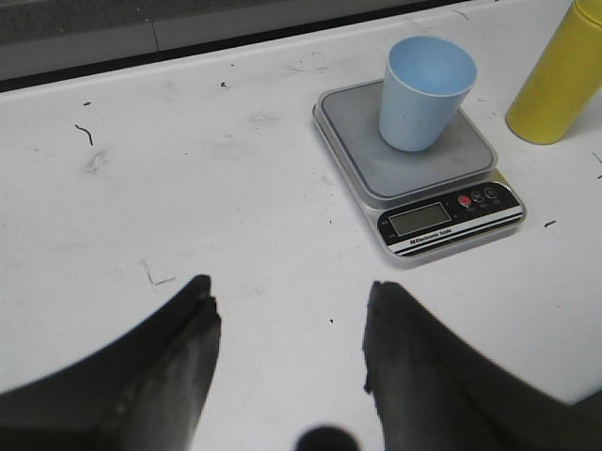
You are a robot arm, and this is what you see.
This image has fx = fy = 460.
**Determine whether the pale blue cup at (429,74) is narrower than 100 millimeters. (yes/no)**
yes

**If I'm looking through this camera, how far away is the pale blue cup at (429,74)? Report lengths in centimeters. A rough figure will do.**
roughly 43 centimeters

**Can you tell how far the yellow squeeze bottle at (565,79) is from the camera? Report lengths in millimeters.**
roughly 445 millimeters

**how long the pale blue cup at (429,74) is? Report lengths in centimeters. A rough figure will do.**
roughly 10 centimeters

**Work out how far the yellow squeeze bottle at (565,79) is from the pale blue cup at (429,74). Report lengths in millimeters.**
roughly 137 millimeters

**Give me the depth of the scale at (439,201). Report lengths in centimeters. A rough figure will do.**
roughly 43 centimeters

